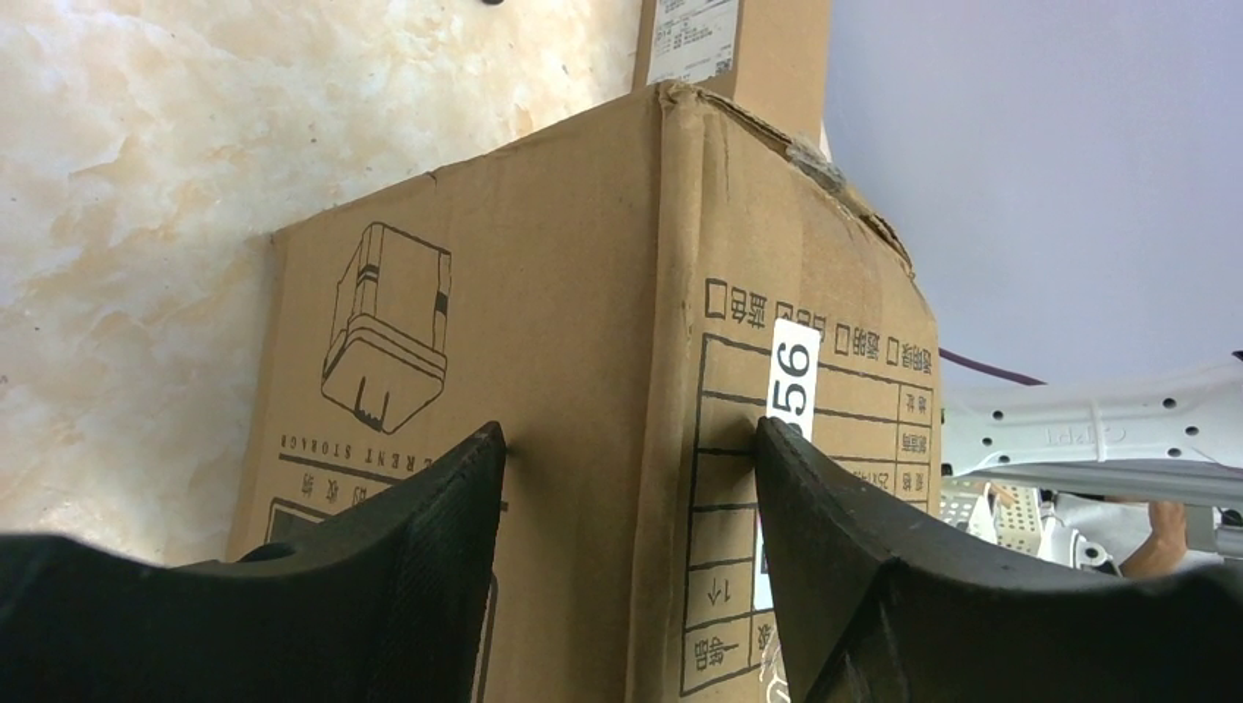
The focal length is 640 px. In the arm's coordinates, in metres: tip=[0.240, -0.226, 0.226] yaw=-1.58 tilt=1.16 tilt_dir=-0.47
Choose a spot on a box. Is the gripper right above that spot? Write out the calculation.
Box: at (550, 289)
Going straight down, the gripper lands at: (632, 433)
Offset right in the picture ≈ -0.017 m
Offset up in the picture ≈ 0.033 m
Picture right, in the arm's axes = (cos(yaw), sin(yaw)) = (cos(-1.58), sin(-1.58)) = (-0.009, -1.000)
Picture up, in the arm's axes = (-sin(yaw), cos(yaw)) = (1.000, -0.009)
Move = offset right × picture right + offset up × picture up = -0.017 × (-0.009, -1.000) + 0.033 × (1.000, -0.009) = (0.033, 0.017) m
New position = tip + move = (0.240, -0.226) + (0.033, 0.017) = (0.273, -0.209) m
Length of the move = √(0.033² + 0.017²) = 0.037 m
Lined up (within 0.02 m)? 0.037 ≥ 0.02, so no
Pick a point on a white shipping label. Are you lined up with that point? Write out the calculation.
White shipping label: at (683, 51)
Going straight down, the gripper lands at: (632, 433)
Offset right in the picture ≈ 0.220 m
Offset up in the picture ≈ 0.256 m
Picture right, in the arm's axes = (cos(yaw), sin(yaw)) = (cos(-1.58), sin(-1.58)) = (-0.009, -1.000)
Picture up, in the arm's axes = (-sin(yaw), cos(yaw)) = (1.000, -0.009)
Move = offset right × picture right + offset up × picture up = 0.220 × (-0.009, -1.000) + 0.256 × (1.000, -0.009) = (0.254, -0.222) m
New position = tip + move = (0.240, -0.226) + (0.254, -0.222) = (0.494, -0.448) m
Length of the move = √(0.254² + (-0.222)²) = 0.337 m
Lined up (within 0.02 m)? 0.337 ≥ 0.02, so no
